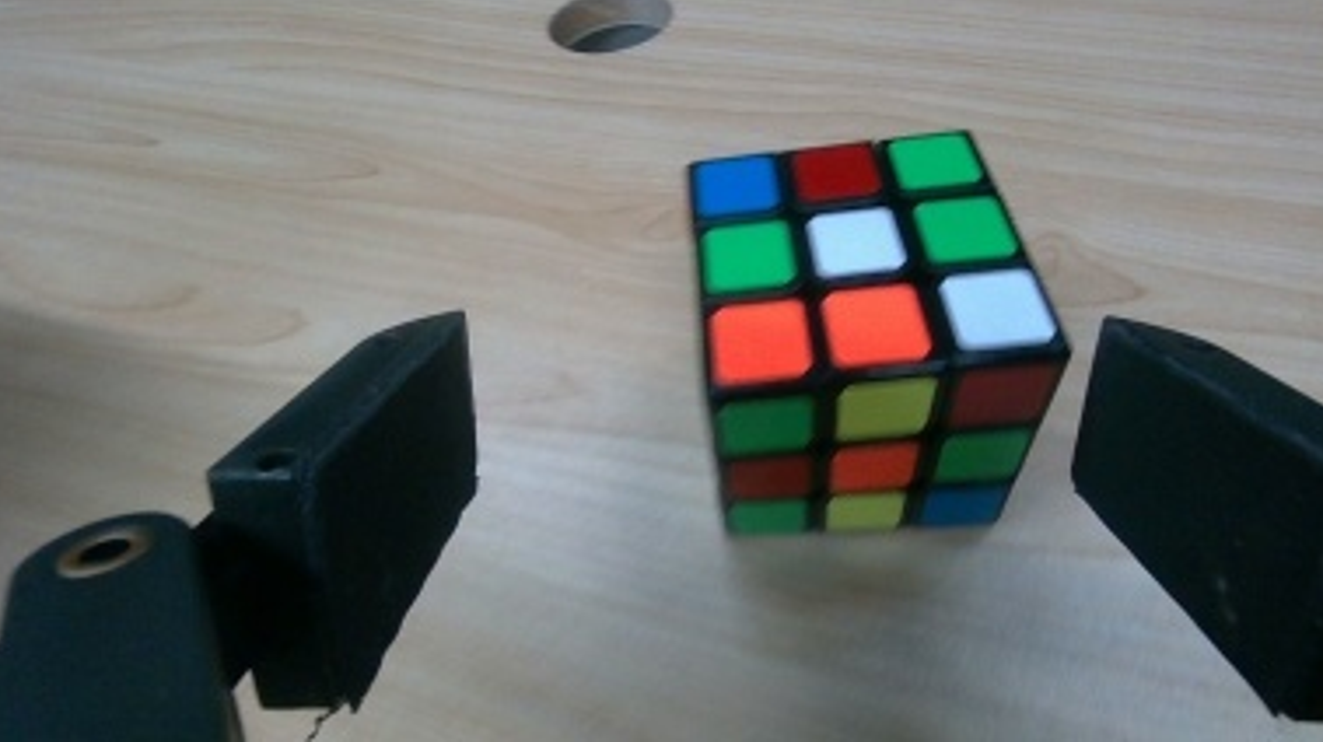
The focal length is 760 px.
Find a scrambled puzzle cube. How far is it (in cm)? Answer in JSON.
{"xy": [887, 348], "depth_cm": 11.8}
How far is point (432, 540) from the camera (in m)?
0.084
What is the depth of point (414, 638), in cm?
15.2
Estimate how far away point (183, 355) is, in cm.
20.9
